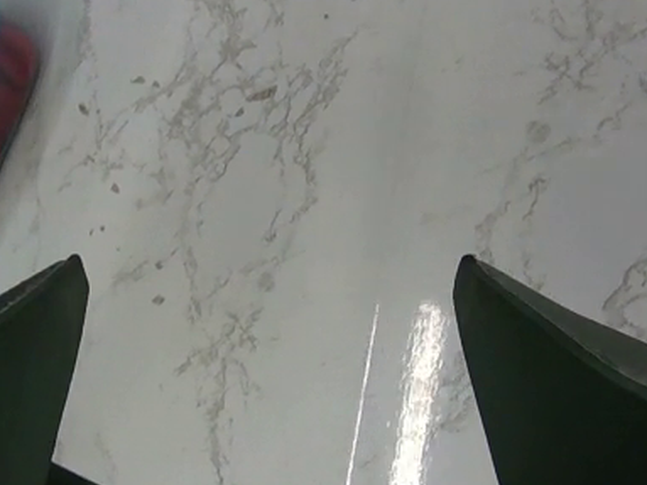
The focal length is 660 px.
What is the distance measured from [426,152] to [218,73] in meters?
0.18

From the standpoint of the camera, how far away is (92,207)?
53.1 centimetres

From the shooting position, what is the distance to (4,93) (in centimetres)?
55.8

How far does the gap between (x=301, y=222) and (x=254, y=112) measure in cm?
9.3

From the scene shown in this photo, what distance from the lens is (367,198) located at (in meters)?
0.42

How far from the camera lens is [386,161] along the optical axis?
41.7 cm

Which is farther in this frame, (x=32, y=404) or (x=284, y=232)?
(x=284, y=232)

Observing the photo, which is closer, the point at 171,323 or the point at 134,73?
the point at 171,323

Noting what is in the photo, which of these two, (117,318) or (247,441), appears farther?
(117,318)

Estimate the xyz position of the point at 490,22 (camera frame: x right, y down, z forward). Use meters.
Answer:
(0.101, -0.134, 0.399)

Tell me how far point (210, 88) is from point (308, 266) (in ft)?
0.54

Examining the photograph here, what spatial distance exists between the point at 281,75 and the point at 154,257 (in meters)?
0.17

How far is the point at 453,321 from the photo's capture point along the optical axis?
0.38 m

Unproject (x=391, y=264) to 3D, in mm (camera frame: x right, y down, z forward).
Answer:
(40, 13, 406)

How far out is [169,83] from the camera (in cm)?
51.3

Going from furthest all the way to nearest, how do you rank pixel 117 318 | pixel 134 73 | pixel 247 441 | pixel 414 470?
pixel 134 73 → pixel 117 318 → pixel 247 441 → pixel 414 470

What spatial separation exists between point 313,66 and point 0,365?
14.95 inches

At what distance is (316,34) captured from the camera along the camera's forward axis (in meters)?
0.46

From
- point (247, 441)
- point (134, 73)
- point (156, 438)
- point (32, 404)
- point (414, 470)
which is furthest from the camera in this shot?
point (134, 73)

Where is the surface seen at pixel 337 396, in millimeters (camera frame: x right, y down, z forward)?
(7, 92, 410)

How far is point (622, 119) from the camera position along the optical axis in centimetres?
35.8

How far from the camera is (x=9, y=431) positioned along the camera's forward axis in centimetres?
10.7

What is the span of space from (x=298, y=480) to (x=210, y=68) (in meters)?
0.30
